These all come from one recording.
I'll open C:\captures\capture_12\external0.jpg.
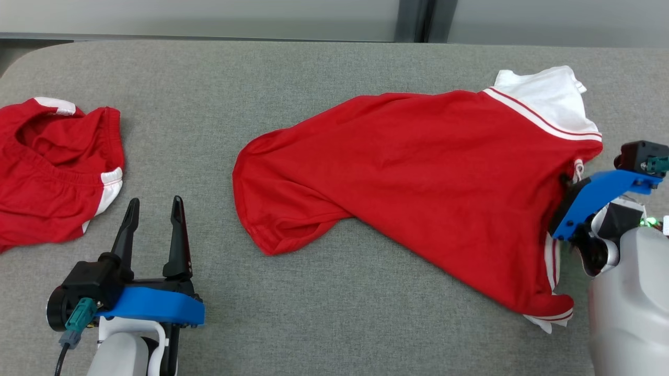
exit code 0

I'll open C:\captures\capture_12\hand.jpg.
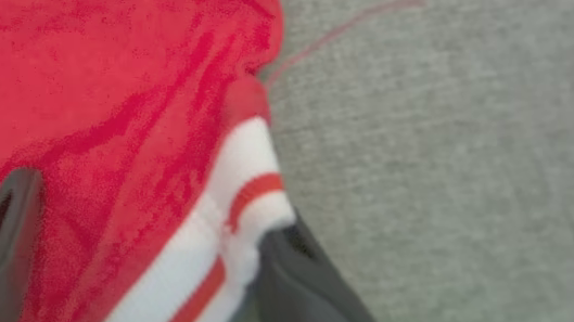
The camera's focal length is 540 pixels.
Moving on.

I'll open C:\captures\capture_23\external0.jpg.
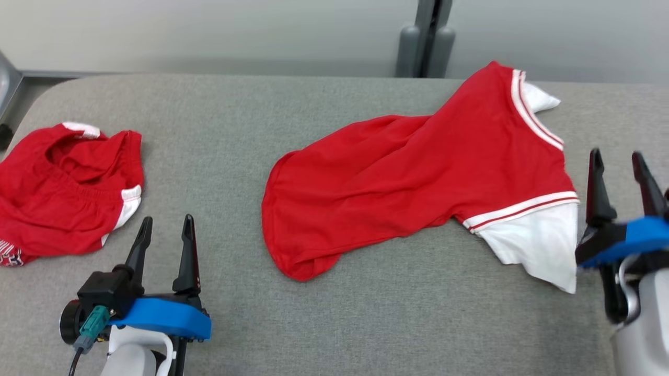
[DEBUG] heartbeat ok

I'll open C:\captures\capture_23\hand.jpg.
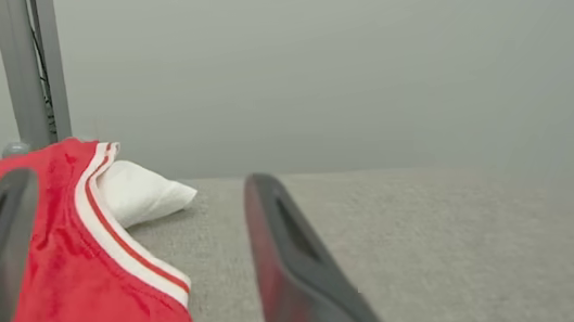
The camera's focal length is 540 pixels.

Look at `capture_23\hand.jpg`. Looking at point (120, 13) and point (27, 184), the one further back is point (120, 13).
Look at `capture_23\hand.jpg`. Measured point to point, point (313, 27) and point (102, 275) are 40 cm apart.
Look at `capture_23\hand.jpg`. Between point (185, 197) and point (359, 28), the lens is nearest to point (185, 197).
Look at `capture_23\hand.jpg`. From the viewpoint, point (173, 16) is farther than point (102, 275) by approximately 29 cm.
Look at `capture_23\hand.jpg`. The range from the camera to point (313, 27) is 57 cm.
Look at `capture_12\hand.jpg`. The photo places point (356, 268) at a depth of 10 cm.
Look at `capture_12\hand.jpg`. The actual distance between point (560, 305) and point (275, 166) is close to 5 cm.
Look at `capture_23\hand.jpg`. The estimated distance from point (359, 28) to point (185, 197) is 34 cm.
